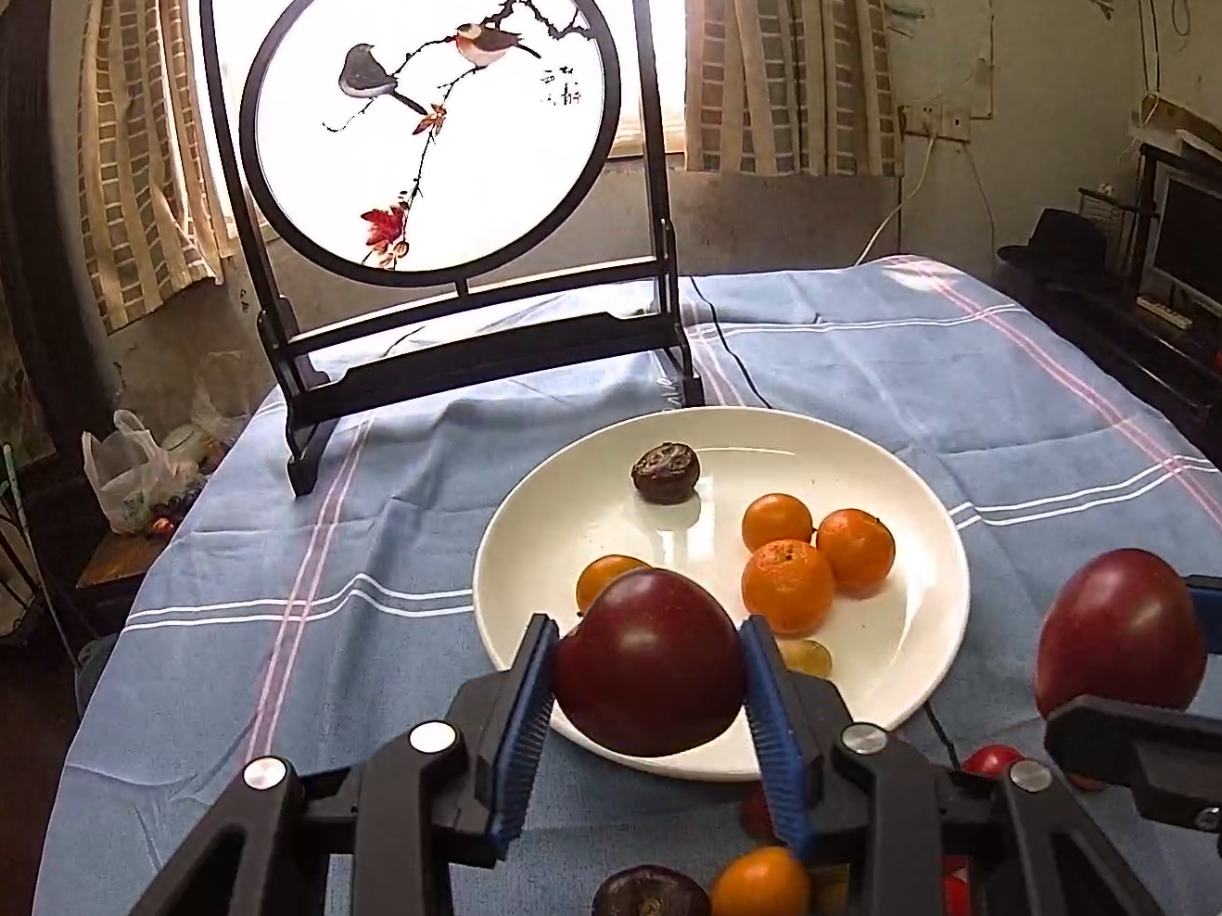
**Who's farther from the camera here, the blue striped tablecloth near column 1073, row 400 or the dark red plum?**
the blue striped tablecloth

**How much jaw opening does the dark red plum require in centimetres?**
3.5 cm

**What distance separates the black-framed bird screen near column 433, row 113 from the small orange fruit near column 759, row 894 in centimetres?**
50.0 cm

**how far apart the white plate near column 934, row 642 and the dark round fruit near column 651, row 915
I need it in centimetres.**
17.1 cm

